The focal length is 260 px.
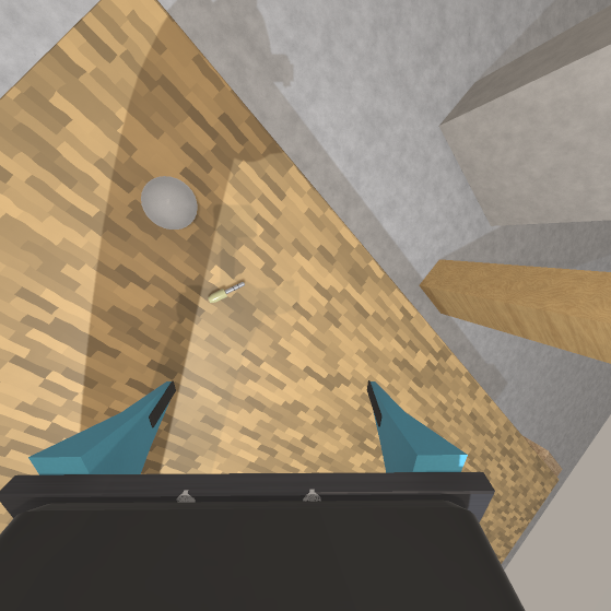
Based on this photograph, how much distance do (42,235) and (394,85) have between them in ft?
4.97

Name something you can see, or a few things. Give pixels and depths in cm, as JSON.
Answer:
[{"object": "ball", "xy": [168, 202], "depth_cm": 28.3}, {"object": "plug", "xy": [223, 293], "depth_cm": 37.0}]

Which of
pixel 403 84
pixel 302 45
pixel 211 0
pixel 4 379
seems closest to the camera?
pixel 4 379

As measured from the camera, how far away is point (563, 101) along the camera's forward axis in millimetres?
974

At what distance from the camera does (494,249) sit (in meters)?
1.74

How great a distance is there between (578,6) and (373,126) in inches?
63.54

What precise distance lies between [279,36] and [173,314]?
124.1cm

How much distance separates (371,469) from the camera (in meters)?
0.59

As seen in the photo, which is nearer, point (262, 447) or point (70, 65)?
point (70, 65)

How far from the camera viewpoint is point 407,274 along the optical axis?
1512 mm

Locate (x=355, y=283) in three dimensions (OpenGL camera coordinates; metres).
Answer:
(0.089, 0.038, -0.464)

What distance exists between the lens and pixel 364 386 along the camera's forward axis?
1.720ft

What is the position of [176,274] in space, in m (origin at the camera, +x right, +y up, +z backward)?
(-0.173, 0.041, -0.354)

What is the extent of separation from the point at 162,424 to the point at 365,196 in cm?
126.9

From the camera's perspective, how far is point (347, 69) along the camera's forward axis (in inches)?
44.80

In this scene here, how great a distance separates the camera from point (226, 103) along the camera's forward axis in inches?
13.10

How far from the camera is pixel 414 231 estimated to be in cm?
146.4

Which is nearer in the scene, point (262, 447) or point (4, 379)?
point (4, 379)
